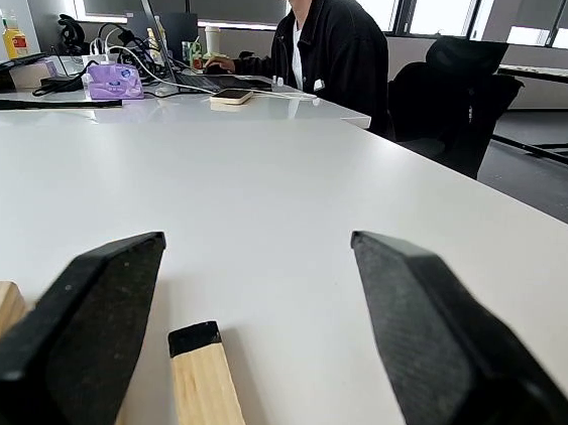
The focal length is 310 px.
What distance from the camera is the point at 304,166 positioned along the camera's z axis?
0.392m

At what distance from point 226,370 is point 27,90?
983 mm

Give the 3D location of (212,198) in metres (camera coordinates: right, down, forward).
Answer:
(-0.071, -0.013, 0.298)

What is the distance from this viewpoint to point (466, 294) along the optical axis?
0.062 metres

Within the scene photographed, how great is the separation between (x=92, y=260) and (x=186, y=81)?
0.934m

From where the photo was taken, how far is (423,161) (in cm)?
43.9

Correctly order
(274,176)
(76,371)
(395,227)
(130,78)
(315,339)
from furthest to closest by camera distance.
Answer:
1. (130,78)
2. (274,176)
3. (395,227)
4. (315,339)
5. (76,371)

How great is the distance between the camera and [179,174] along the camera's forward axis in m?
0.345

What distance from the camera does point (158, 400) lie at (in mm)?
127

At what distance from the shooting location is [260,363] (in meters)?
0.146

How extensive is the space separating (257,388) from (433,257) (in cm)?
10.4

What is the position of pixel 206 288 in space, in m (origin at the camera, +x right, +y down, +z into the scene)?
(-0.049, 0.048, 0.190)

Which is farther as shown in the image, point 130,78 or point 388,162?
point 130,78

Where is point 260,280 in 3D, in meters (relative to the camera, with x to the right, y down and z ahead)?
(-0.016, 0.045, 0.200)

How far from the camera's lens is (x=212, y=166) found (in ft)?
1.221

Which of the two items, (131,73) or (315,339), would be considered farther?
(131,73)

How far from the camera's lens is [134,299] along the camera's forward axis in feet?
0.254

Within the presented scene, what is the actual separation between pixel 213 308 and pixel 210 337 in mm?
37

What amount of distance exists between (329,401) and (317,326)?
0.041 meters

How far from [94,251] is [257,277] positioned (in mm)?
137

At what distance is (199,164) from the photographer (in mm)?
376

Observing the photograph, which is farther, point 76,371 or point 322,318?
point 322,318

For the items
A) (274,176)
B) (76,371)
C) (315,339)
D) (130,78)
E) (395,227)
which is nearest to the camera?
(76,371)
